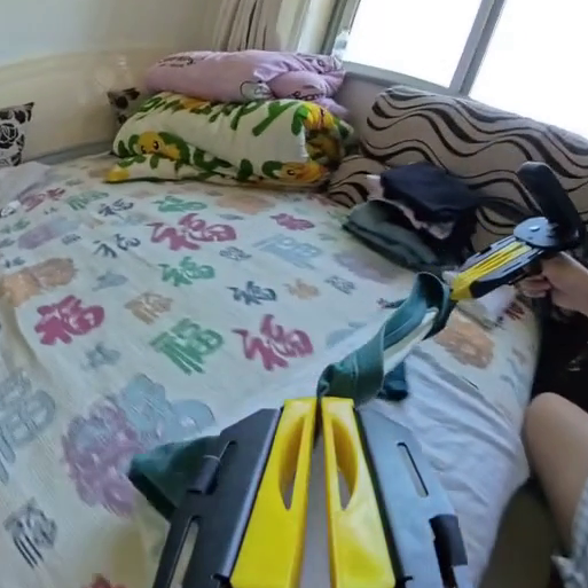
Distance of point (172,357) from camera < 80 cm? Yes or no?
Yes.
Compute the depth of point (425,367) in camera coordinates.
Approximately 60 cm.
Is point (193,171) farther from the camera than point (73,409), or is it the other way around?
I think point (193,171).
Quick one: point (233,171) nearer the lens than point (291,128)? Yes or no?
No.
Estimate depth: point (142,321).
Roughly 58 cm.
How far is it from point (172,357) over to point (291,128)?
They're about 100 cm apart.
